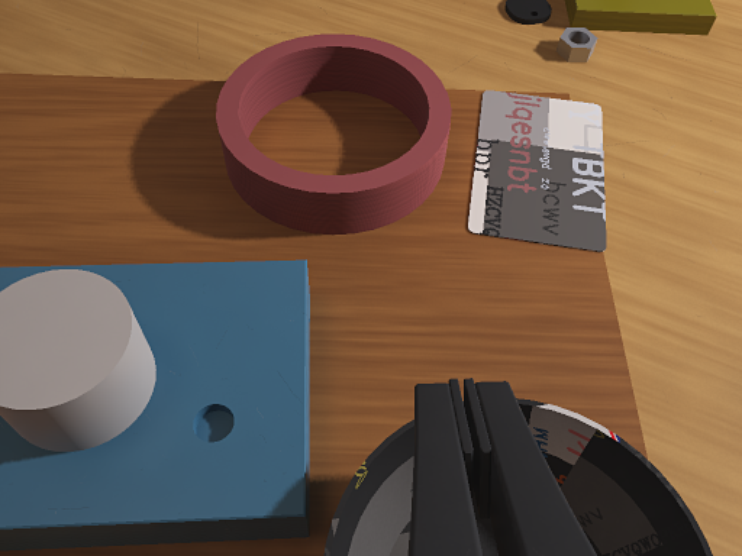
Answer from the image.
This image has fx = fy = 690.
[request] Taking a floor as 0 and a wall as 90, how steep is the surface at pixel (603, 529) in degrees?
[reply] 56
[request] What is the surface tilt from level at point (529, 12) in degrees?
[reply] 3
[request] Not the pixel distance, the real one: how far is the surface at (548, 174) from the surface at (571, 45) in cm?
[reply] 8.3
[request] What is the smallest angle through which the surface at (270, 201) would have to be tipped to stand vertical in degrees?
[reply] 0
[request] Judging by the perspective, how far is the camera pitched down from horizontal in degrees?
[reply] 55
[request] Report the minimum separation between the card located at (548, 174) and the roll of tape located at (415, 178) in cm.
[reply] 1.3
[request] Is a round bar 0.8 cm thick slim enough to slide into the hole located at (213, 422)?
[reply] yes
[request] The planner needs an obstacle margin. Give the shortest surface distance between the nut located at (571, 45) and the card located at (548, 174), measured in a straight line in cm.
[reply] 3.2
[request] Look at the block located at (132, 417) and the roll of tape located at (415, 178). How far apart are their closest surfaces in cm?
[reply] 2.8
